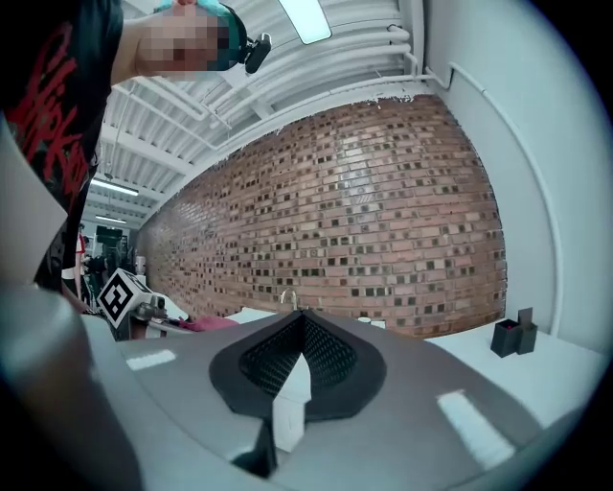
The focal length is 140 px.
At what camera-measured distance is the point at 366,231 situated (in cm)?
82.4

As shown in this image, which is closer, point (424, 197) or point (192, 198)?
point (424, 197)

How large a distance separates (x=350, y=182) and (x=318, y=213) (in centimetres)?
29.8

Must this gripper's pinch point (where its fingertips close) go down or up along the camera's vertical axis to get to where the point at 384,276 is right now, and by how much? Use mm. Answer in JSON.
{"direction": "down", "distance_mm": 150}

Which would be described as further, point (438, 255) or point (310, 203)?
point (310, 203)

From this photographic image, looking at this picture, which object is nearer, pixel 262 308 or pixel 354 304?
pixel 354 304

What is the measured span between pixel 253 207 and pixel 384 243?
3.472 feet

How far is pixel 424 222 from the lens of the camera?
69.1 cm

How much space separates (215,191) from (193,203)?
56.8 centimetres

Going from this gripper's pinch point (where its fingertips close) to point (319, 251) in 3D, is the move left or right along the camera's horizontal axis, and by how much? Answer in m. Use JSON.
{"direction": "right", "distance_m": 0.106}

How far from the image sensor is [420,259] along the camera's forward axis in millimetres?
676

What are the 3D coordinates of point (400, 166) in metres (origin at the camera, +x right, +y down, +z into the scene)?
(0.630, -0.485, 0.779)

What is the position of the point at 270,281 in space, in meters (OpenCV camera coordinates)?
(-0.249, 0.301, 1.040)

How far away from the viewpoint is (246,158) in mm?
1392

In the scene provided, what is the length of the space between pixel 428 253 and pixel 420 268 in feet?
0.303

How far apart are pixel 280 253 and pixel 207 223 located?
3.598 feet

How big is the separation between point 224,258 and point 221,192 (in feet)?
2.506

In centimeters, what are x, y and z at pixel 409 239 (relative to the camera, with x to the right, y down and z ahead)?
(59.9, -0.9, 71.7)

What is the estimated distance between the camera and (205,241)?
1.464m

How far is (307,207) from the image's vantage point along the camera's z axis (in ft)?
3.293

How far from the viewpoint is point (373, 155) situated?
86.1 centimetres

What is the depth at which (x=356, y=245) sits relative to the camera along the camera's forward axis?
0.837 metres

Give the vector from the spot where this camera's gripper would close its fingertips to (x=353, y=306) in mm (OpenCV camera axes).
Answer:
(302, 335, 683)

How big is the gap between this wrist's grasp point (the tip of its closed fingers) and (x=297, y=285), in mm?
882

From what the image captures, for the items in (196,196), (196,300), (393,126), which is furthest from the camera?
(196,196)

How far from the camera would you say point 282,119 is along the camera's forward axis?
126.9cm

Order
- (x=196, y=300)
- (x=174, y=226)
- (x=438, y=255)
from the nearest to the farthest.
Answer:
(x=438, y=255) < (x=196, y=300) < (x=174, y=226)
